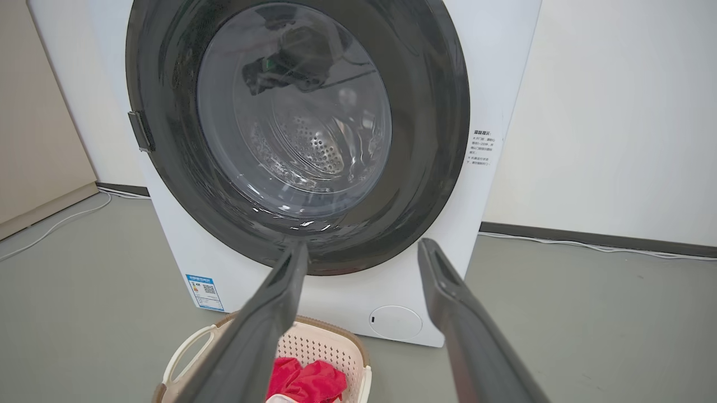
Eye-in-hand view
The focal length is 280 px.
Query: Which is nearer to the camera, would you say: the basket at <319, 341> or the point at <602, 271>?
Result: the basket at <319, 341>
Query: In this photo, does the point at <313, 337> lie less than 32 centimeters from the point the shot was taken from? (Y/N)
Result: N
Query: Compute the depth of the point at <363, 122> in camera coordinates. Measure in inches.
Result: roughly 16.5 inches
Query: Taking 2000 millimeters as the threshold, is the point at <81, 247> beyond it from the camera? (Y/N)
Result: N
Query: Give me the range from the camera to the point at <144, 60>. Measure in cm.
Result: roughly 37.2 centimeters
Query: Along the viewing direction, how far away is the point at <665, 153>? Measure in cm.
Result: roughly 73.6 centimeters
